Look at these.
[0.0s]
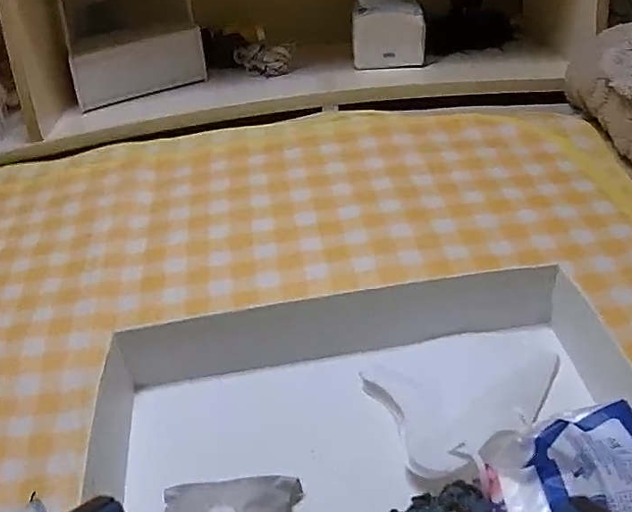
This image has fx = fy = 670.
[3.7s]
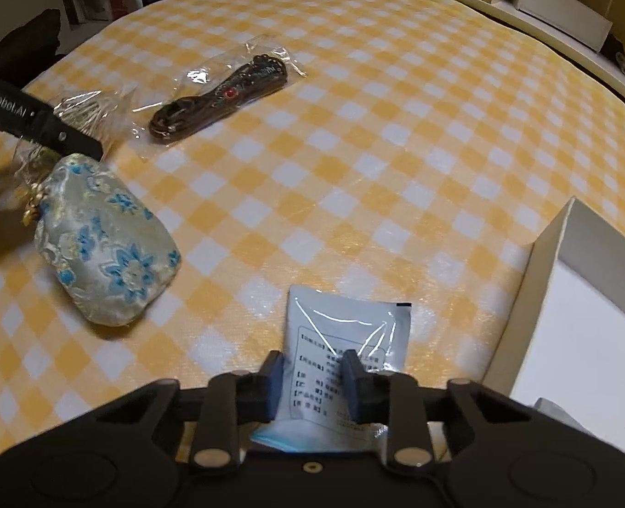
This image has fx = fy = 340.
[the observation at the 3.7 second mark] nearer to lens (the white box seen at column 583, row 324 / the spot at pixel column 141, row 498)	spot at pixel column 141, row 498
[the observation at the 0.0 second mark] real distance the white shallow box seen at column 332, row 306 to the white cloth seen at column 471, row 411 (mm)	119
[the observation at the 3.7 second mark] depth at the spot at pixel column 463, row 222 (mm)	208
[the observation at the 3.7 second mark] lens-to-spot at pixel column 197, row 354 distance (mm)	161
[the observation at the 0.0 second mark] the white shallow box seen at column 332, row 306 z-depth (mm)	446
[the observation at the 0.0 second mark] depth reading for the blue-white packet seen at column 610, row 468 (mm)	289
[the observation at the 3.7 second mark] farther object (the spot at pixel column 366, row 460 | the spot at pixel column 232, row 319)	spot at pixel column 232, row 319
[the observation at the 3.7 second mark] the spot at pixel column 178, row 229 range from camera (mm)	198
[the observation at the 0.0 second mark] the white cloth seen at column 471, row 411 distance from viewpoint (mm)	384
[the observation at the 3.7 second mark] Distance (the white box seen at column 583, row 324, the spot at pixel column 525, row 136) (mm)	172
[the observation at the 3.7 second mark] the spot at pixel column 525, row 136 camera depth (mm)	249
